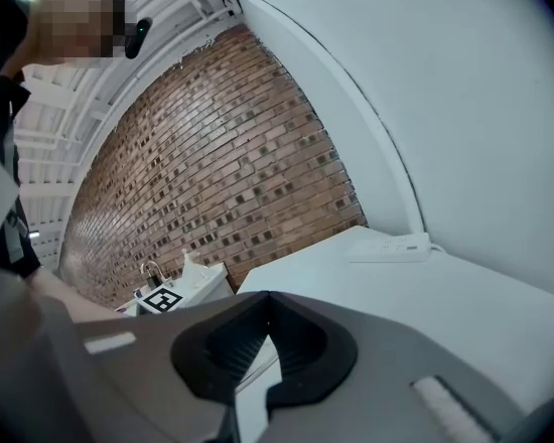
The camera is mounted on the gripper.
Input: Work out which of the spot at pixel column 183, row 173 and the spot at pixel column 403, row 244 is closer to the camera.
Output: the spot at pixel column 403, row 244
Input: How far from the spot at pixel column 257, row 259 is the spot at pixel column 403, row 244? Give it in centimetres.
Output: 68.3cm
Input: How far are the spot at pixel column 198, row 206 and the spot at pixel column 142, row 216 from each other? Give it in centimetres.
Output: 57.1cm
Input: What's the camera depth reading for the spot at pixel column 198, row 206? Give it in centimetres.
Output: 84.2cm
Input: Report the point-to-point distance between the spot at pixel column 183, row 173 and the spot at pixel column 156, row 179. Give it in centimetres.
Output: 26.2cm
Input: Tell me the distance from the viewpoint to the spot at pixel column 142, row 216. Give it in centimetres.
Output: 93.1cm
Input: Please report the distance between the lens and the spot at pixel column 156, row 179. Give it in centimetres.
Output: 86.8cm
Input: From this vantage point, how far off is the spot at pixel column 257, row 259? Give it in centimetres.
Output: 83.1cm
